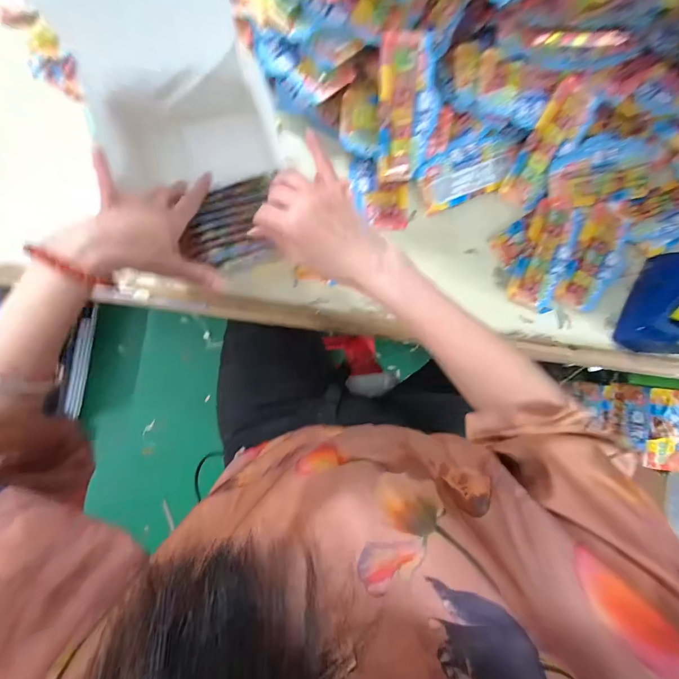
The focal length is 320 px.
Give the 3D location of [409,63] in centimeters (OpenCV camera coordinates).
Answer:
(7.9, -31.2, 35.9)

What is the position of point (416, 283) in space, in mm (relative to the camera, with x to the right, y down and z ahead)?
(72, -52, 295)

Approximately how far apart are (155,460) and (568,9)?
4.266 feet

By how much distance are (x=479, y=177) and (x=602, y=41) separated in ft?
0.657

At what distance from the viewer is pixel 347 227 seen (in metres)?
0.269

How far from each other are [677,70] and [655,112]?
0.146 feet

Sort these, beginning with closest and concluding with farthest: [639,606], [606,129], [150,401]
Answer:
[639,606]
[606,129]
[150,401]

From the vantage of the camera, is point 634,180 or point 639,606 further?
point 634,180

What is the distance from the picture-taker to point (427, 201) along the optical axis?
17.52 inches

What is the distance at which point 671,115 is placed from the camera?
0.412 meters

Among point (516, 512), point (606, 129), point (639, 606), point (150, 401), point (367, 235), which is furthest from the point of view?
point (150, 401)

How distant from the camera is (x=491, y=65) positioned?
38.1 cm

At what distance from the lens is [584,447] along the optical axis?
23.7 cm

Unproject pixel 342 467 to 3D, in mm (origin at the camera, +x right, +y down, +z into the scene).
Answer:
(2, 104, 259)

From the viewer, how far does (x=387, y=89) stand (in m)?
0.372

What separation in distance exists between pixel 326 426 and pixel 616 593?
0.822ft

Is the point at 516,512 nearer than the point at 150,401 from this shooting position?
Yes

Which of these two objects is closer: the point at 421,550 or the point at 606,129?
the point at 421,550

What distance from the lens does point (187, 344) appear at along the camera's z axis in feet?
3.298

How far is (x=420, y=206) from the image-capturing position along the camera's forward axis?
0.446 meters

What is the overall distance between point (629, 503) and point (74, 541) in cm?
35.7

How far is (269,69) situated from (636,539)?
21.42 inches

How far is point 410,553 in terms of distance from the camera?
0.193 metres
